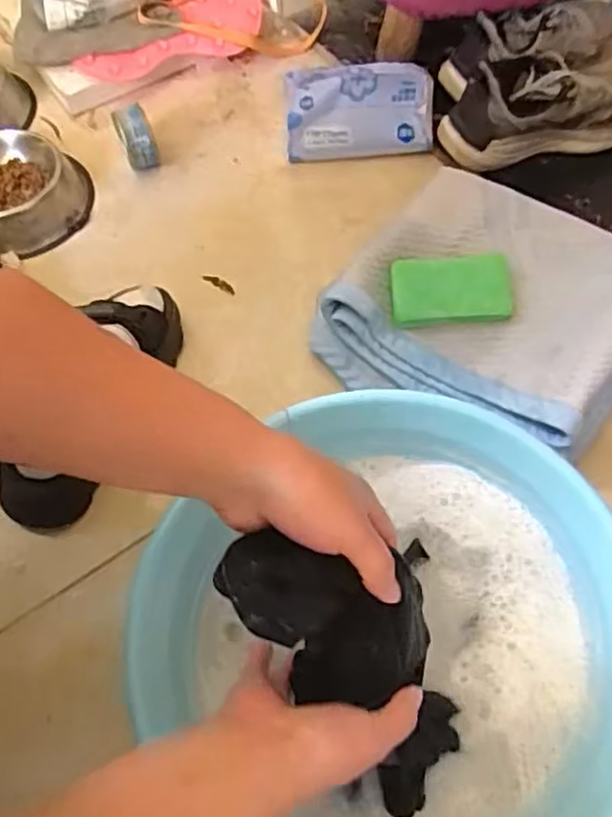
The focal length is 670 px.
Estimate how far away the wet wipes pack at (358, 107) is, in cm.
80.3
